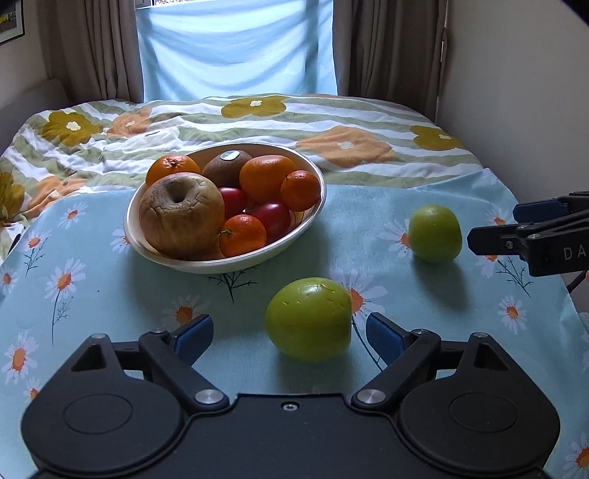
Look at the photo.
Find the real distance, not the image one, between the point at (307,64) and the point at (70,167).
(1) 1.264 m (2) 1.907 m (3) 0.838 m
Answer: 1
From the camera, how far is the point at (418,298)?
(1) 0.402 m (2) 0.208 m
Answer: 2
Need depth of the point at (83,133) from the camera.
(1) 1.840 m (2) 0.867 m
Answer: 2
